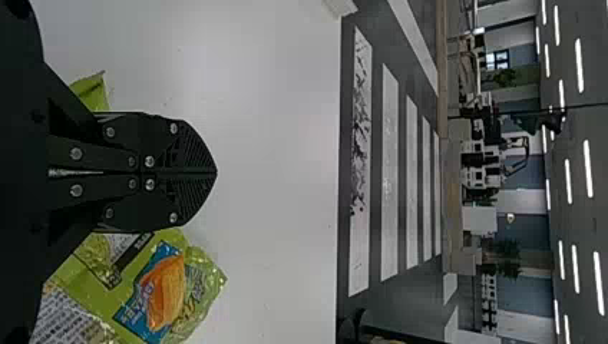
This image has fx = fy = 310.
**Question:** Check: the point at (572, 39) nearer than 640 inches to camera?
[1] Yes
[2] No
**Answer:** [1]

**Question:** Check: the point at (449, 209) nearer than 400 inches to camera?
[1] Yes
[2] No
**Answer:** [1]

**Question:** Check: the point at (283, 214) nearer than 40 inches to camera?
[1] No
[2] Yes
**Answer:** [2]

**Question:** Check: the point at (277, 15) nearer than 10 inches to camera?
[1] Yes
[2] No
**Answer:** [2]

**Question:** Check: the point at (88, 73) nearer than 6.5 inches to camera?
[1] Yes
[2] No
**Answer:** [2]

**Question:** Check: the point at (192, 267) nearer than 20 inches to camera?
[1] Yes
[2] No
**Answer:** [1]

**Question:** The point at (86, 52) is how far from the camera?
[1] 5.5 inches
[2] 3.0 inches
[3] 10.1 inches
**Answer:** [3]

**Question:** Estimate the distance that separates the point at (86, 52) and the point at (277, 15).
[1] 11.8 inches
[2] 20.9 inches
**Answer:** [1]

